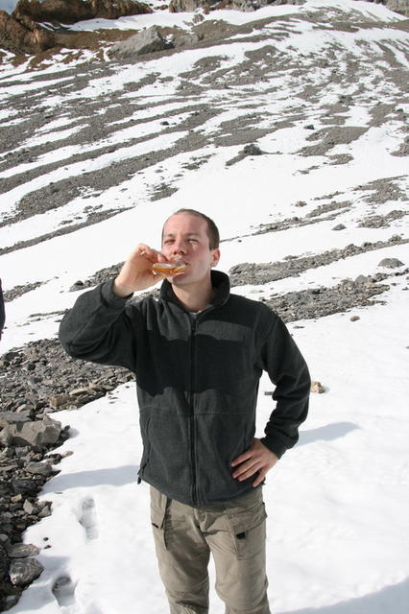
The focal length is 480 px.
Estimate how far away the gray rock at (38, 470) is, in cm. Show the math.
Edge pixels: (25, 467), (52, 471)
Actual size ~ 29.4 cm
Size in the image = sqrt((52 - 25)**2 + (471 - 467)**2) = 27 px
Depth = focal length * actual size / size in the image = 480 * 29.4 / 27 = 522.7 cm
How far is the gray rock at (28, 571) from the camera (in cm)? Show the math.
Edge pixels: (8, 571), (42, 571)
Actual size ~ 25.5 cm
Size in the image = 42 - 8 = 34 px
Depth = focal length * actual size / size in the image = 480 * 25.5 / 34 = 360.0 cm
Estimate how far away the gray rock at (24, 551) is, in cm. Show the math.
Edge pixels: (8, 552), (38, 548)
Actual size ~ 24.8 cm
Size in the image = sqrt((38 - 8)**2 + (552 - 548)**2) = 30 px
Depth = focal length * actual size / size in the image = 480 * 24.8 / 30 = 396.8 cm
